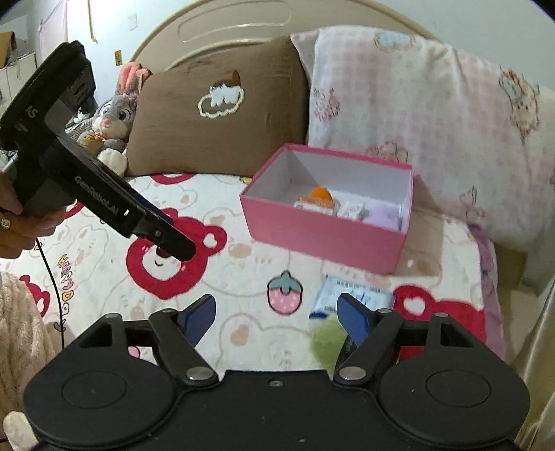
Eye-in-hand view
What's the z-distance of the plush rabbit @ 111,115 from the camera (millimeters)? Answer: 713 millimeters.
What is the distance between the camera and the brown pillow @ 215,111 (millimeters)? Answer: 587 millimeters.
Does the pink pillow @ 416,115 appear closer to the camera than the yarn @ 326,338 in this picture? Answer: No.
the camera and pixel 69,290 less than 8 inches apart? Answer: No.
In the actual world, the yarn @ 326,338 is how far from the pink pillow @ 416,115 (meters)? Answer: 0.434 meters.
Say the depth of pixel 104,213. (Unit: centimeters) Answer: 12.5 centimeters.
